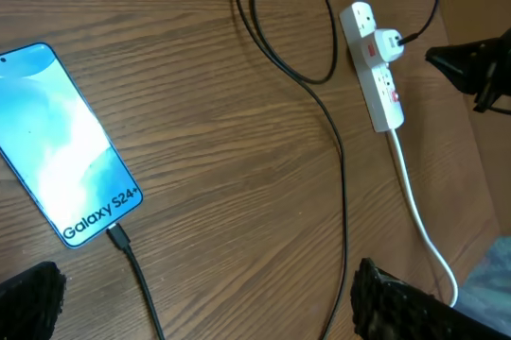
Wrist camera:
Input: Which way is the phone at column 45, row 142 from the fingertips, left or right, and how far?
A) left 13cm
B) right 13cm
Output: A
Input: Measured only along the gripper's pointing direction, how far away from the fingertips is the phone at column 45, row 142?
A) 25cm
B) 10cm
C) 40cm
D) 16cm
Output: D
